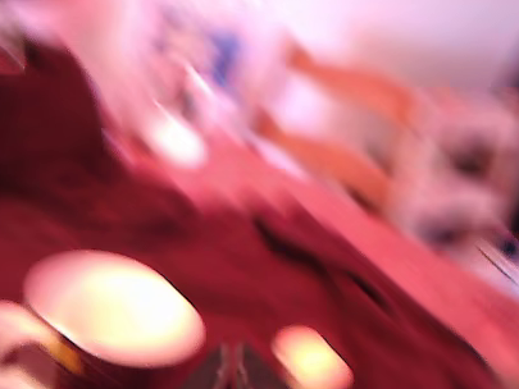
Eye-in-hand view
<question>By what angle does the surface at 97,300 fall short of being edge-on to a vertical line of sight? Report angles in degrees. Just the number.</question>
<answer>14</answer>
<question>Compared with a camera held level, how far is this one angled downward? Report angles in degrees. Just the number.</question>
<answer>21</answer>
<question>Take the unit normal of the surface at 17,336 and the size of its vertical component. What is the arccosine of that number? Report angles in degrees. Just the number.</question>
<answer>86</answer>
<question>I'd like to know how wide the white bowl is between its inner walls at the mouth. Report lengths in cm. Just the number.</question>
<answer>8</answer>
